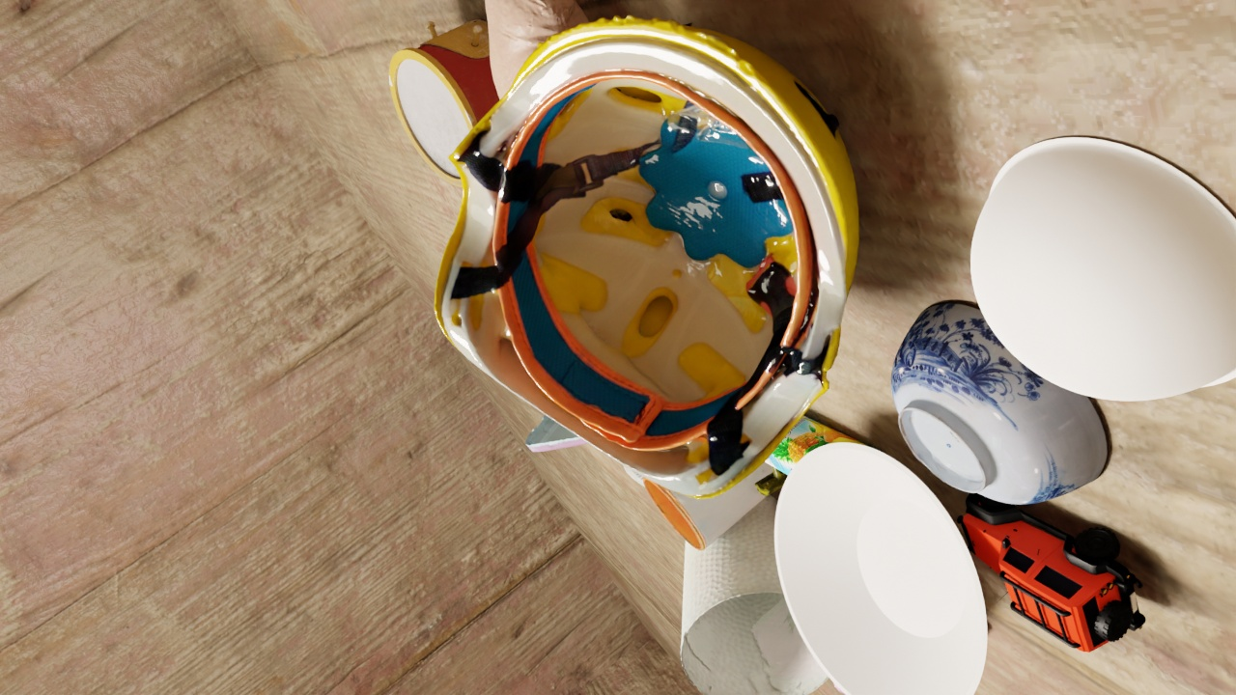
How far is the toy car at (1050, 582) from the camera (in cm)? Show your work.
Edges: (966, 510), (1144, 621)
Real span ≈ 11.0 cm
Span in the image = sqrt((1144 - 966)^2 + (621 - 510)^2) = 210 px
Focal length ≈ 890 px
Depth = focal length * real span / span in the image = 890 * 11.0 / 210 = 46.6 cm
